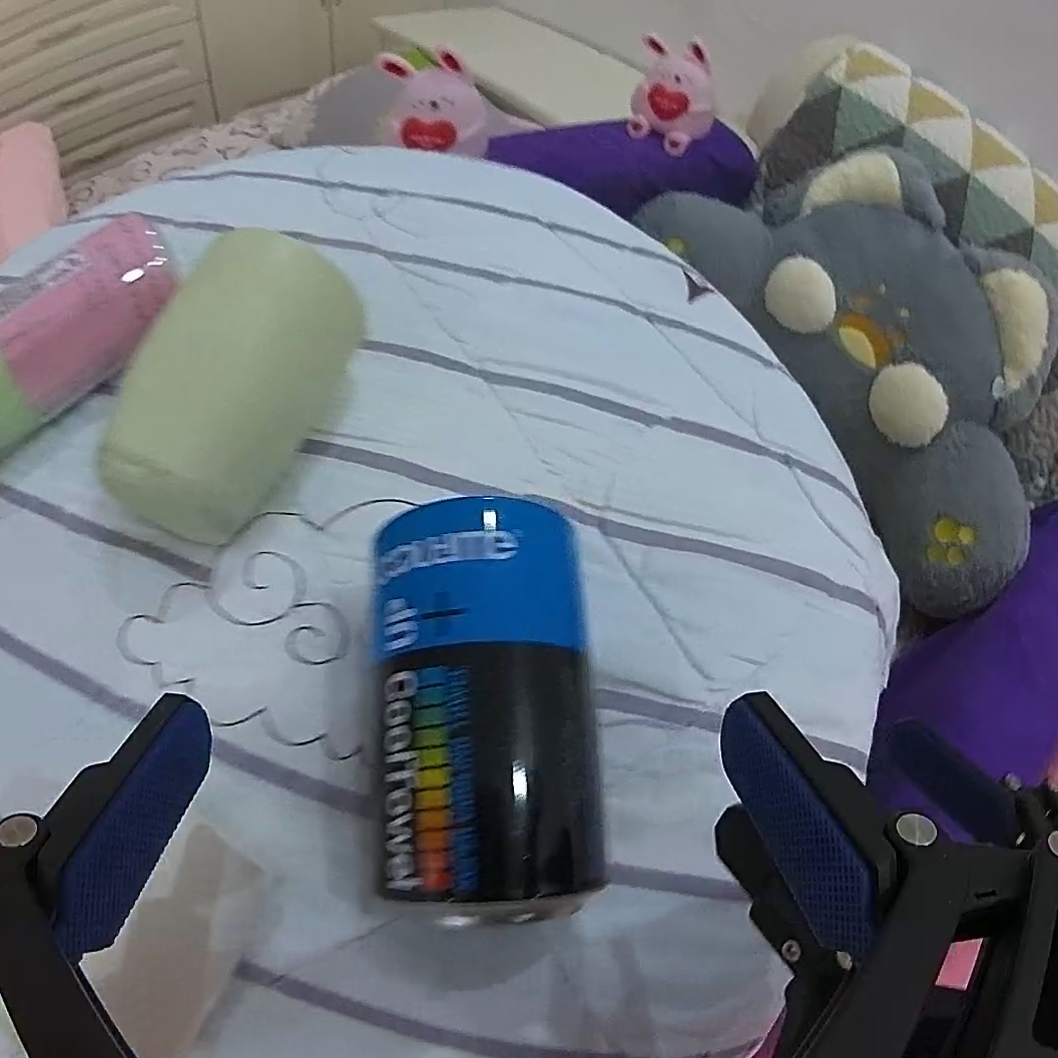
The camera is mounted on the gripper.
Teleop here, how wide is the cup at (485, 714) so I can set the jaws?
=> Somewhere near 5.7 cm.
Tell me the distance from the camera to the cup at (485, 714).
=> About 14.0 cm from the camera.
